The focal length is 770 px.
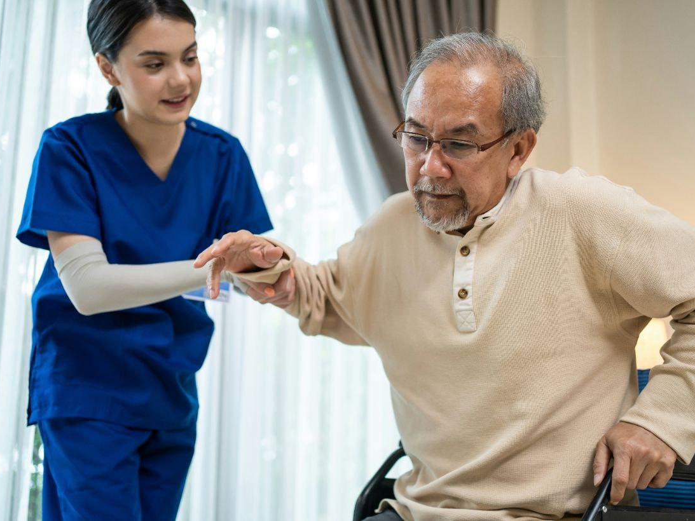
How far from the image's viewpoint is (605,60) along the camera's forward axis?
11.3 feet

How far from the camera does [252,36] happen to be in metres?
2.79

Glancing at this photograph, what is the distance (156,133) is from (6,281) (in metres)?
0.77

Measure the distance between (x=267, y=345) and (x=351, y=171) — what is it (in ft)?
2.42

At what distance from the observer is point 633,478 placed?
1231mm

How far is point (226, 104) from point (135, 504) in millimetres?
1507

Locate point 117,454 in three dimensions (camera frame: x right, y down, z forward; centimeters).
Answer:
(-47, 40, 160)

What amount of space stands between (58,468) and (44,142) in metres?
0.68

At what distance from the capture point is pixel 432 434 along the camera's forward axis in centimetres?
145

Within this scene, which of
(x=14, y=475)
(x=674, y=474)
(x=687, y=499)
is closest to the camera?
(x=674, y=474)

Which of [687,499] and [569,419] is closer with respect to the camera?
[569,419]

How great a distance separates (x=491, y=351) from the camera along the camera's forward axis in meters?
1.39

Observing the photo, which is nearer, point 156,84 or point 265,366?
point 156,84

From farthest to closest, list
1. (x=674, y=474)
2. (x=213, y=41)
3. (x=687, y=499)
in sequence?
(x=213, y=41) > (x=687, y=499) > (x=674, y=474)

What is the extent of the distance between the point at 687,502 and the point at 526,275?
662 mm

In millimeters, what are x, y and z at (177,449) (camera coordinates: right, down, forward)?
(-380, 424, 1744)

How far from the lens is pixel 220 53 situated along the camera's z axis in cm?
270

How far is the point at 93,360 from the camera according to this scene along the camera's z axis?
1640 millimetres

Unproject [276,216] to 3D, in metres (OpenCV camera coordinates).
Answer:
(-0.26, -0.16, 2.82)

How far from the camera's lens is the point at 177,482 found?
68.7 inches

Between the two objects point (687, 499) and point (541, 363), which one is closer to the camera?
point (541, 363)

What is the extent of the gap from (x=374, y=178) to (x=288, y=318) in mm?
641

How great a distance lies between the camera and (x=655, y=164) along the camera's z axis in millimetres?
3227
